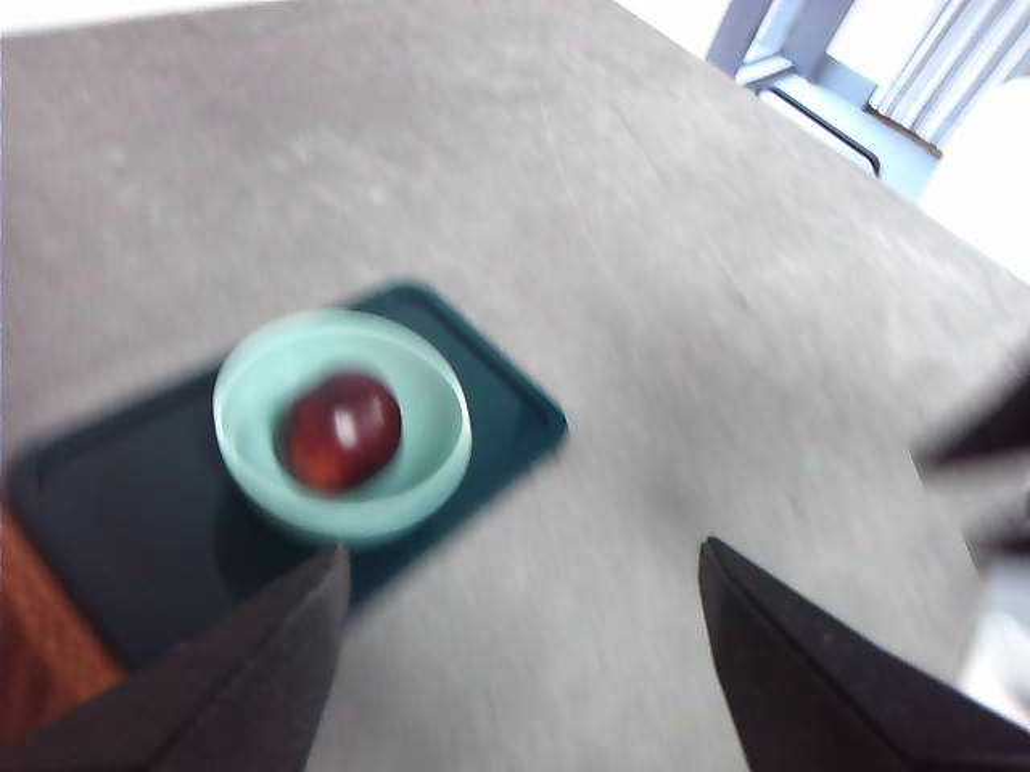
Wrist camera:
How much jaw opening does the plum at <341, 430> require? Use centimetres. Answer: Around 6.3 centimetres.
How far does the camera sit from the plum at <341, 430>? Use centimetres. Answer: Around 35.2 centimetres.
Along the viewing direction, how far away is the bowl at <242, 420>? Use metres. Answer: Around 0.369 metres.
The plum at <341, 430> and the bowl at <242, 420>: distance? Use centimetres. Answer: Around 5.7 centimetres.
